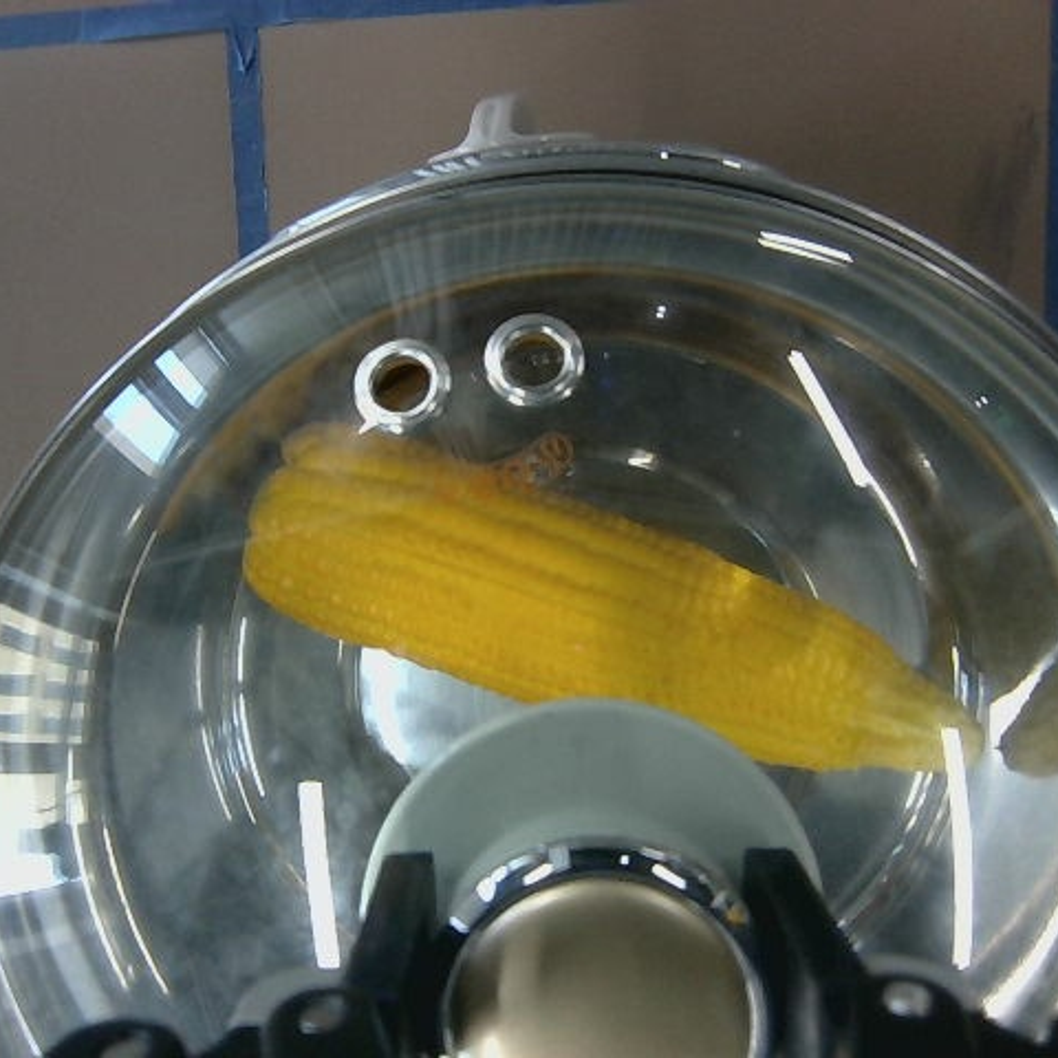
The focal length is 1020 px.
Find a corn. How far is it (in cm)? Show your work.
Position in the image: (549, 607)
Opposite edges: (257, 498), (982, 740)
Size in pixels = √((982 − 257)² + (740 − 498)²) = 764 px
Real size ≈ 17.6 cm
Depth = focal length × real size / size in pixels = 1020 × 17.6 / 764 = 23.5 cm
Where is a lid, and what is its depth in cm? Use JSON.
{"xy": [133, 660], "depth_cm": 22.5}
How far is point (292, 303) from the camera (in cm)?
18.8
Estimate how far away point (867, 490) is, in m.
0.252
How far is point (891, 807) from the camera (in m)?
0.272
